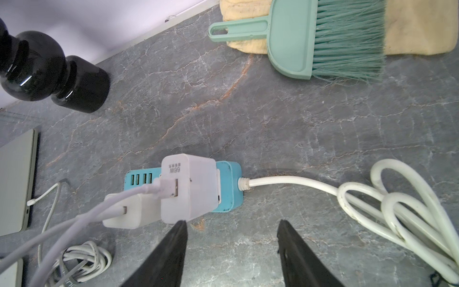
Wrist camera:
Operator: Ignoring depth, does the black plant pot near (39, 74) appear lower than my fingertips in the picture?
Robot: no
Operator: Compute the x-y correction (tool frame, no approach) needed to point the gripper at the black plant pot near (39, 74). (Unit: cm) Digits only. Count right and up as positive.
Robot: [-28.4, 6.4]
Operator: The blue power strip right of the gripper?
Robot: no
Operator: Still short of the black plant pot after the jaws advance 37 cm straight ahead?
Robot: no
